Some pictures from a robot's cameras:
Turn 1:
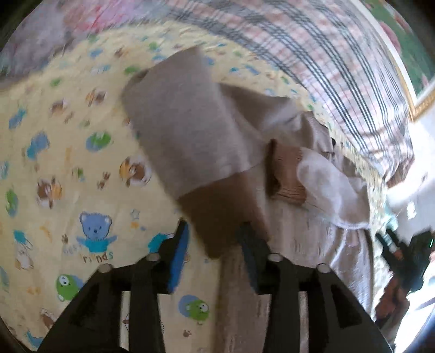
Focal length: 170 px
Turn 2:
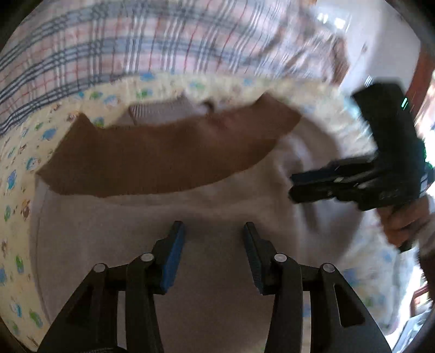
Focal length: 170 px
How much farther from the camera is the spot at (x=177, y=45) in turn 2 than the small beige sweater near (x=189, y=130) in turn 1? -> 10.8 cm
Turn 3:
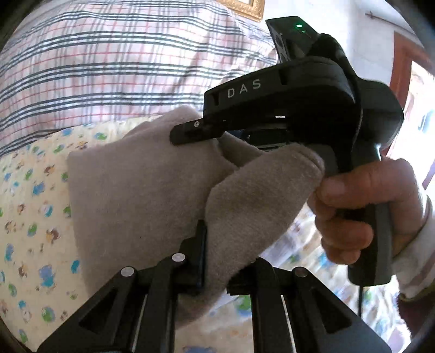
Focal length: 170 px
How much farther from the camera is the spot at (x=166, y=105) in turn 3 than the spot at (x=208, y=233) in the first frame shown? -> 24.0 cm
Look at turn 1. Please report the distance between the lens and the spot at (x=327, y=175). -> 28.2 cm
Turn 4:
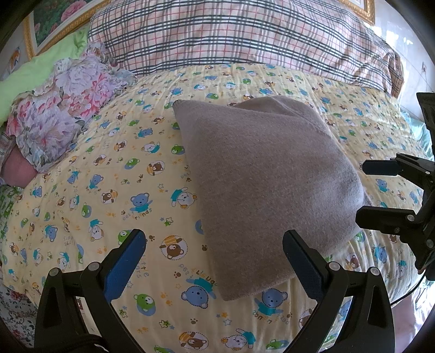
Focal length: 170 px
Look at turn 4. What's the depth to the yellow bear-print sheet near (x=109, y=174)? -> 25.7 cm
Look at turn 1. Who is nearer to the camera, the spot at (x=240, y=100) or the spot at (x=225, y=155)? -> The spot at (x=225, y=155)
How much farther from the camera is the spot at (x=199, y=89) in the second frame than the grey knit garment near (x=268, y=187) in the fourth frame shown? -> 11.6 cm
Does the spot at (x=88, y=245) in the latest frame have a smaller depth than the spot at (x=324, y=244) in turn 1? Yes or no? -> Yes
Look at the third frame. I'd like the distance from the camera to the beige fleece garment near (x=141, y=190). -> 13.3 cm
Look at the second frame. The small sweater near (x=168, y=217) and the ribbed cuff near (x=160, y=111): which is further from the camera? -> The ribbed cuff
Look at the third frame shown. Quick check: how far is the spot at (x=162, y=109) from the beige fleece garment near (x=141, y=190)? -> 32.3 cm
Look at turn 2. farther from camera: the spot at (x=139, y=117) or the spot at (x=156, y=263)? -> The spot at (x=139, y=117)
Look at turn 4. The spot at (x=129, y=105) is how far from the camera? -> 37.4 cm
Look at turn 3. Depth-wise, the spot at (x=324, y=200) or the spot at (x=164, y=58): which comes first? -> The spot at (x=324, y=200)
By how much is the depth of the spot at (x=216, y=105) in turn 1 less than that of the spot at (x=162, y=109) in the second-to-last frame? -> 23.8 cm
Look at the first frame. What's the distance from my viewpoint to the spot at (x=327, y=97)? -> 38.1 cm
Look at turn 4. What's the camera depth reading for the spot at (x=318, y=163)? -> 17.6 cm
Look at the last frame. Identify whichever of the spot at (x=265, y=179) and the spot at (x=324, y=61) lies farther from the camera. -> The spot at (x=324, y=61)
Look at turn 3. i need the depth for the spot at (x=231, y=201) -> 9.1 cm
